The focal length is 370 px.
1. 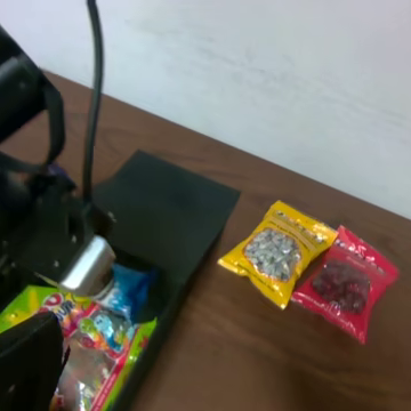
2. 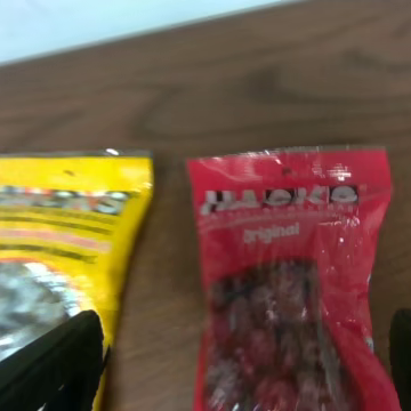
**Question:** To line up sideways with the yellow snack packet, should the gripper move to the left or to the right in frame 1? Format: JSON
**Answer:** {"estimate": "right"}

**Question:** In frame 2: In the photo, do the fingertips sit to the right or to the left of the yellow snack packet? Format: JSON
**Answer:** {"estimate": "right"}

